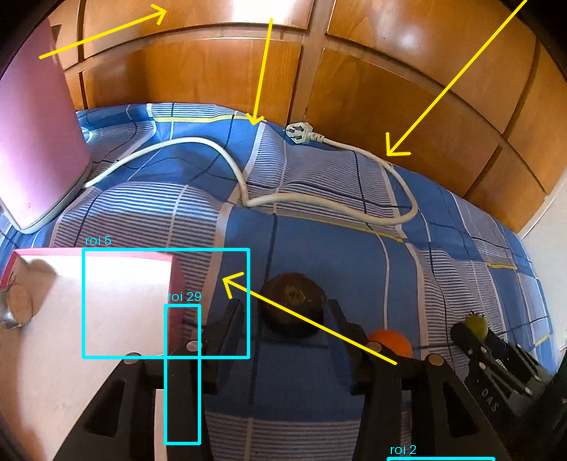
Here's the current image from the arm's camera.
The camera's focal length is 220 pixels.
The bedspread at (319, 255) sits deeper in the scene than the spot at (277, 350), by 0.033 meters.
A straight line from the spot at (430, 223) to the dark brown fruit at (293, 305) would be 0.213 meters long.
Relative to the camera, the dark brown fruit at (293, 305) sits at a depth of 0.122 meters.
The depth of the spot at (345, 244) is 0.167 meters.
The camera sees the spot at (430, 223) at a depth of 0.223 meters.
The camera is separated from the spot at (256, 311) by 0.135 meters.
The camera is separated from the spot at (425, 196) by 0.254 meters.
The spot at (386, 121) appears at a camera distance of 0.254 meters.
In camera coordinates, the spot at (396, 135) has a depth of 0.268 meters.
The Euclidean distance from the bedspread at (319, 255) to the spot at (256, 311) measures 0.059 meters.
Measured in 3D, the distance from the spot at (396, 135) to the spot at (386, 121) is 0.030 meters.
